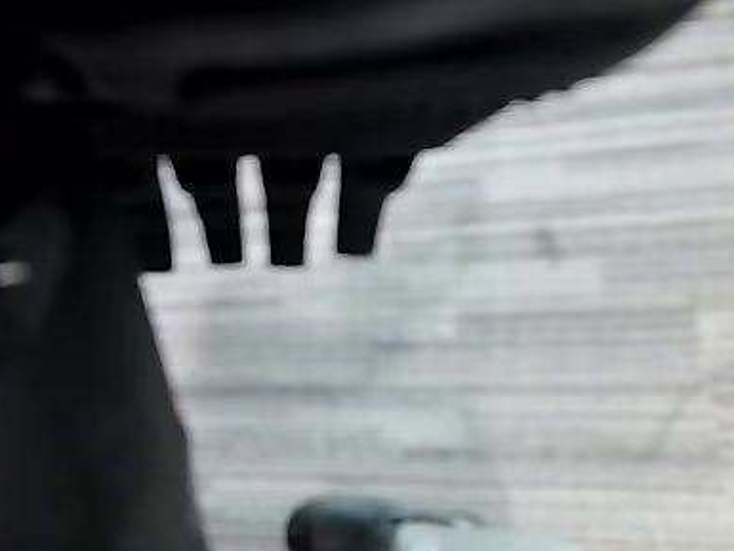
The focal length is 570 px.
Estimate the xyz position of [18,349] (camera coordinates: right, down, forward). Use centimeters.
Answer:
(-3.6, 0.8, 5.6)

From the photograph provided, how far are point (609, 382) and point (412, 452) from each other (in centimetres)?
18.8

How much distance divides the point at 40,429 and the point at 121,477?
0.044 ft

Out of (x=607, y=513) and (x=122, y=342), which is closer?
(x=122, y=342)

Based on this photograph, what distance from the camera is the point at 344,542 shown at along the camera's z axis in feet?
1.59

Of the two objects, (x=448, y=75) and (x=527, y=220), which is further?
(x=527, y=220)

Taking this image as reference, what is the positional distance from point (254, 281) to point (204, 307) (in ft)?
0.21

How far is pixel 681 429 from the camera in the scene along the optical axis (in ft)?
1.78

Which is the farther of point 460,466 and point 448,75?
point 460,466

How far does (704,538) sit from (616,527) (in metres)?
0.07

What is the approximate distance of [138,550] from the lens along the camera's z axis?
0.07m

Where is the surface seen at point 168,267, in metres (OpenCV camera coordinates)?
(-0.032, -0.001, 0.091)

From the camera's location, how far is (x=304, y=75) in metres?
0.06

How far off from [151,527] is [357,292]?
1.739 ft

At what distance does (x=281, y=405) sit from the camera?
58.5 cm

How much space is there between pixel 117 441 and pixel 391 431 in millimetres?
519

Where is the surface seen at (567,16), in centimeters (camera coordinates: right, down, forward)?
(1.8, -2.4, 5.7)

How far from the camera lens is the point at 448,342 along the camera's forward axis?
583 mm

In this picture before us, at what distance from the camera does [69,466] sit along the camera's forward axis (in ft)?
0.21

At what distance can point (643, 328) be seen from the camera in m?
0.57

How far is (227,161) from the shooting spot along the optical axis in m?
0.08
